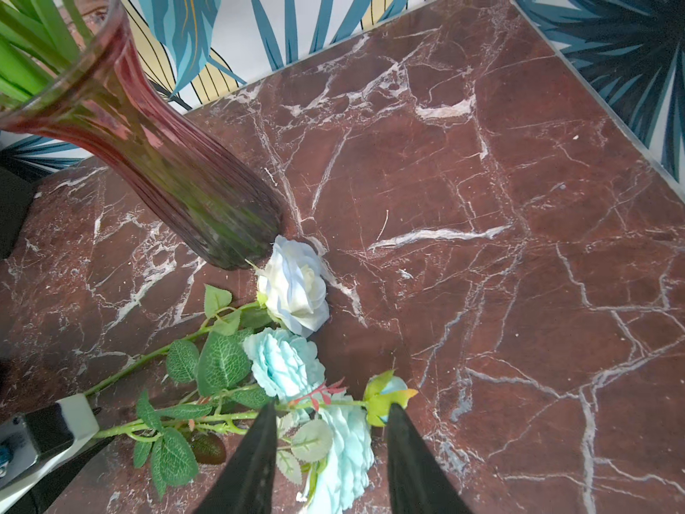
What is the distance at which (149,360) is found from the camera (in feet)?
1.038

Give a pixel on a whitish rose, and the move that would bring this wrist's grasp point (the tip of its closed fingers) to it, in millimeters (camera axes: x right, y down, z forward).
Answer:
(294, 289), offset (-35, -25, 138)

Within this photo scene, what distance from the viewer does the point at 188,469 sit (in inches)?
8.52

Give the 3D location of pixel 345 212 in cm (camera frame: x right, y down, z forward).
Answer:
(0.3, -4.7, 32.4)

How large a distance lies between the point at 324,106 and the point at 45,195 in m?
0.531

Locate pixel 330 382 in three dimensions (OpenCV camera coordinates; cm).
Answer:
(-1.1, 10.5, 26.2)

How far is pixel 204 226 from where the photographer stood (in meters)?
0.258

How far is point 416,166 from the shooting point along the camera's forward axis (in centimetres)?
32.3

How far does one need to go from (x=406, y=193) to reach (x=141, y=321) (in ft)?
1.121

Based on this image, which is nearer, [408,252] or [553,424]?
[553,424]

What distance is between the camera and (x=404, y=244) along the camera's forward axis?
0.293 metres

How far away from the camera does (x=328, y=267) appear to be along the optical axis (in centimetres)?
30.3

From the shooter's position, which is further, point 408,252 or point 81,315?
point 81,315

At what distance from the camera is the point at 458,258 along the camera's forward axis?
27.5cm

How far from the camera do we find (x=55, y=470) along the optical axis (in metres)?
0.222

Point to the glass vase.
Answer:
(173, 178)

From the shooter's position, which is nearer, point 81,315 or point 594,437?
point 594,437

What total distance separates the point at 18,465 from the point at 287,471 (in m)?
0.168

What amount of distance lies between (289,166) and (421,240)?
0.192m
